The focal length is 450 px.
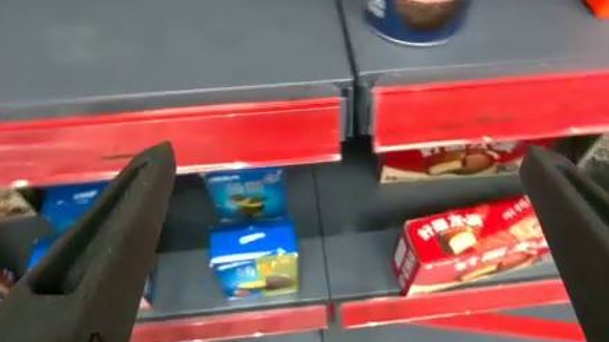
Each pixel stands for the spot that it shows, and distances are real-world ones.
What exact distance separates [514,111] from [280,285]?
39.7 cm

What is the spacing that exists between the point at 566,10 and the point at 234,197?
1.418 feet

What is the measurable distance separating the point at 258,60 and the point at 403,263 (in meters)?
0.404

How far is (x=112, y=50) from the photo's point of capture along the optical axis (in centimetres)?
28.5

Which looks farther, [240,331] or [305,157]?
[240,331]

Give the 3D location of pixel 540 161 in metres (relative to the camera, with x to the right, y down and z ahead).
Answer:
(0.060, -0.003, 0.113)

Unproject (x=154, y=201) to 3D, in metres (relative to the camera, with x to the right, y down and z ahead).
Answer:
(-0.036, 0.007, 0.109)

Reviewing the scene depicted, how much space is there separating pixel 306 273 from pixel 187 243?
0.580 feet

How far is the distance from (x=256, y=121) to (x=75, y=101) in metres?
0.104

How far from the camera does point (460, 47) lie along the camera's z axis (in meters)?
0.293

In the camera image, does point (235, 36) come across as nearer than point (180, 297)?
Yes

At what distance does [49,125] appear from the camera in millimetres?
261

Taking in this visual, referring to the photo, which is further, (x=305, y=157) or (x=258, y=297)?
(x=258, y=297)

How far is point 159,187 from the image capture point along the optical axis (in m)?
0.113

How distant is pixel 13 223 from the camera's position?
64.5cm

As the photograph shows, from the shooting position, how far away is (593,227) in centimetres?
9.0

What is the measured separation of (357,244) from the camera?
671mm

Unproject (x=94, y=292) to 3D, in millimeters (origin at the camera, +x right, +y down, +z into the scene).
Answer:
(-36, 21, 79)

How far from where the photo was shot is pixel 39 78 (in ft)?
0.888

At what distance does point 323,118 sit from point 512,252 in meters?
0.406

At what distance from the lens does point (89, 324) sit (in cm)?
7.6
